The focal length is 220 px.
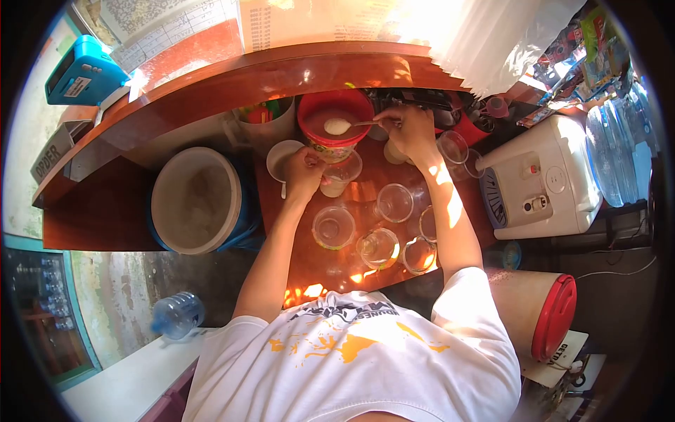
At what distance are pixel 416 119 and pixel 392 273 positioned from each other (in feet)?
1.363

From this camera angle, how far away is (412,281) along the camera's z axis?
1097 mm

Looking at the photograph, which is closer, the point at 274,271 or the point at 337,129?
the point at 274,271

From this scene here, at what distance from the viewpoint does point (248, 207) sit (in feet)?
2.117

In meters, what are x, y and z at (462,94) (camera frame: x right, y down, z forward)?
(0.394, -0.343, 0.520)

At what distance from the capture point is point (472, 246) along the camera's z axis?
306mm

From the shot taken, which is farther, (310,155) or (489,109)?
(489,109)

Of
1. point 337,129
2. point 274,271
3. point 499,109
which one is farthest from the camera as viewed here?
point 499,109

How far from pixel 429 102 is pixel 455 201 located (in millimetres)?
238

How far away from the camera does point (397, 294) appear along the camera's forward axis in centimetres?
108.1

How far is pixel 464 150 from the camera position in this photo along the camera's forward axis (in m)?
0.495

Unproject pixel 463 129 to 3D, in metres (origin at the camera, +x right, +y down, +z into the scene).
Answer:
(0.377, -0.225, 0.529)

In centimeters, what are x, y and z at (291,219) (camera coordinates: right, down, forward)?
(-7.0, 2.2, 34.3)

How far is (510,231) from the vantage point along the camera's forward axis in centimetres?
54.5

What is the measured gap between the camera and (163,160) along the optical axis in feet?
1.640

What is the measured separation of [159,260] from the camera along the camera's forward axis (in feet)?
3.961

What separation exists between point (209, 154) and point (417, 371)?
26.57 inches

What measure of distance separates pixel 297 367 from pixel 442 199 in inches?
11.80

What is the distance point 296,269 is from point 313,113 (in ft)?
1.267

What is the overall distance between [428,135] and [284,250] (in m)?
0.290

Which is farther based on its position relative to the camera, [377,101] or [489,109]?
[489,109]

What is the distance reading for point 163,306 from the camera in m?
0.888

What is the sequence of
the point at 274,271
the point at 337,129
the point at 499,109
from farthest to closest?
1. the point at 499,109
2. the point at 337,129
3. the point at 274,271
